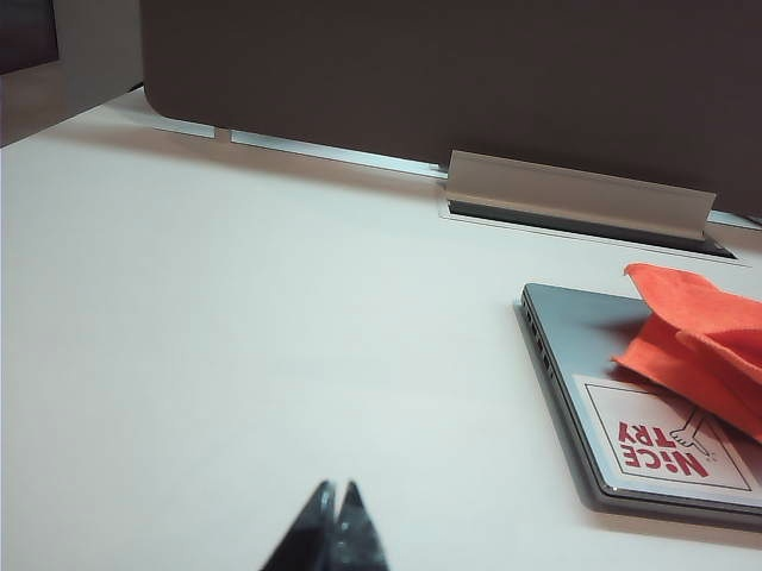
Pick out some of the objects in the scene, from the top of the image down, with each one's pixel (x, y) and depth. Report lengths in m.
- red cloth: [701, 342], 0.348 m
- gray laptop: [639, 447], 0.326 m

